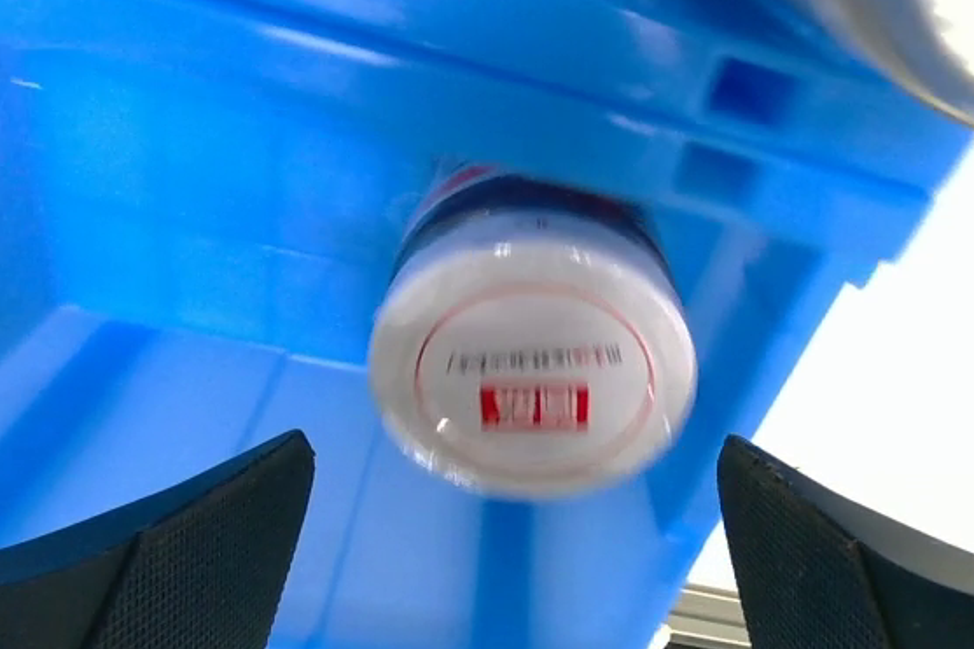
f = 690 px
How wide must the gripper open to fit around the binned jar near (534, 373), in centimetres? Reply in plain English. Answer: The binned jar near (534, 373) is roughly 5.9 cm across.
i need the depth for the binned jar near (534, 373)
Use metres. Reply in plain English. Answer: Seen from the camera, the binned jar near (534, 373) lies at a depth of 0.126 m.
